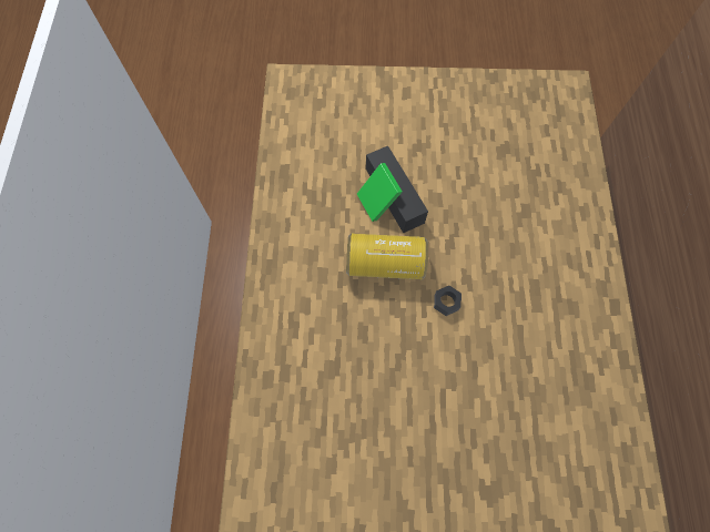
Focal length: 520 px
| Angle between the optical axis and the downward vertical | 21° |
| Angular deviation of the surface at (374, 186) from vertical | 33° |
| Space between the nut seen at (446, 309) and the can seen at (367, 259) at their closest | 2.7 centimetres |
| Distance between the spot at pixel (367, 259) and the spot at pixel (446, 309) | 14.3 centimetres |
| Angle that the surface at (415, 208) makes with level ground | 1° |
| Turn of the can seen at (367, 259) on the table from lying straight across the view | 3° |
